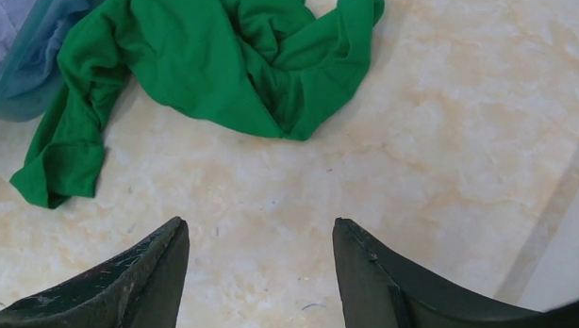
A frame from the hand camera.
As the crow flies, the green cloth located at (223, 44) to point (522, 247) is 0.276 m.
The green cloth located at (223, 44) appears at a camera distance of 0.346 m.
Point (482, 57) lies at roughly 0.327 m from the camera.
